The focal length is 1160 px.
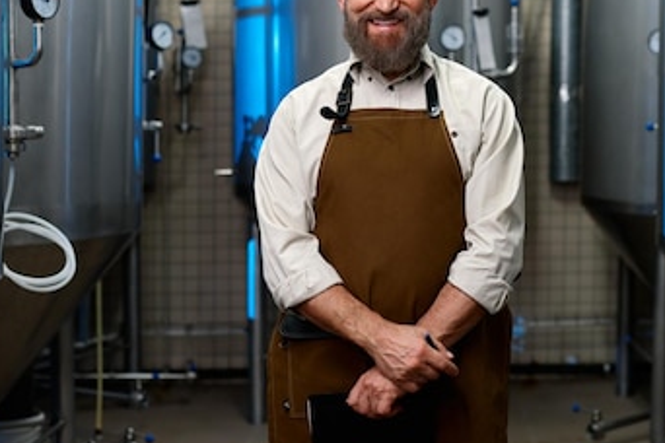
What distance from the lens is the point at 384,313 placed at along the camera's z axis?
1.93 m

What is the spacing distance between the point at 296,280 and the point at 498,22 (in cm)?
255

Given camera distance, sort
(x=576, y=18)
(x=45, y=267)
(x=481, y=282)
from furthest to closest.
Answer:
(x=576, y=18) > (x=45, y=267) > (x=481, y=282)

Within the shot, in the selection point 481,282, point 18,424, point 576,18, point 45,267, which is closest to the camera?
point 481,282

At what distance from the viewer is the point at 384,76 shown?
1.99 m

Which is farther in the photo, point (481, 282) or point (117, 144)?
point (117, 144)

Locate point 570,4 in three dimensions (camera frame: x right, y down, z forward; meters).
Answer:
(0.98, -0.89, 4.68)

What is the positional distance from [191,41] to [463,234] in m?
2.80

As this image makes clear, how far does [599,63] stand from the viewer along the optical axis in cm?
417

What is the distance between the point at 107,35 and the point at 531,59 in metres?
2.35

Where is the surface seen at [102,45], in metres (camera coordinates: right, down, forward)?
(-0.60, -0.46, 3.10)

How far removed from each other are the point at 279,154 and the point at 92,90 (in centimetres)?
123

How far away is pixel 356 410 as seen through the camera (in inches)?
74.9

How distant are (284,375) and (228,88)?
322cm

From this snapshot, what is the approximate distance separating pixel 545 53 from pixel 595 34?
777 mm

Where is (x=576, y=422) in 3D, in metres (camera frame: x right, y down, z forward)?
(0.92, 0.76, 4.34)

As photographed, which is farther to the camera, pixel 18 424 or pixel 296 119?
pixel 18 424

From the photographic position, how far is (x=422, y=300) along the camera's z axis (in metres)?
1.93

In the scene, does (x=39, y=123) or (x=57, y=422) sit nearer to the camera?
(x=39, y=123)

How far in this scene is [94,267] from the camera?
3216 mm

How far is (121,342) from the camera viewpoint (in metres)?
5.04

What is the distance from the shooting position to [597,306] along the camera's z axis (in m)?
5.11

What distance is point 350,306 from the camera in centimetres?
187
